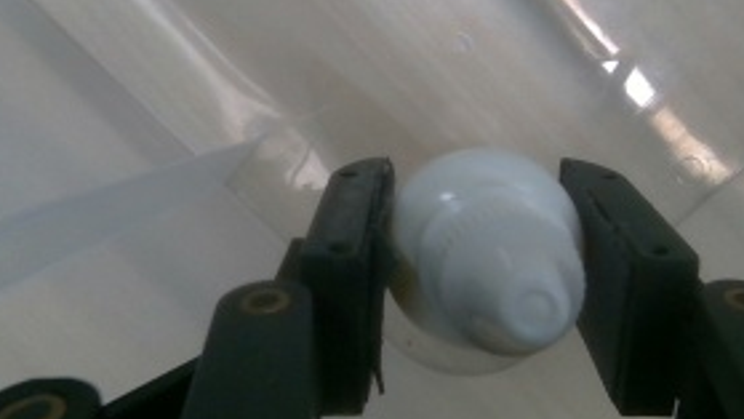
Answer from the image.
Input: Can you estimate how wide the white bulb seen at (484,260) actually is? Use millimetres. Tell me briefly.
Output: To fit around the white bulb seen at (484,260), the fingers should spread 27 millimetres.
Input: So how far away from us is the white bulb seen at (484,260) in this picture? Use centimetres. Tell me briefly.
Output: The camera is separated from the white bulb seen at (484,260) by 7.4 centimetres.
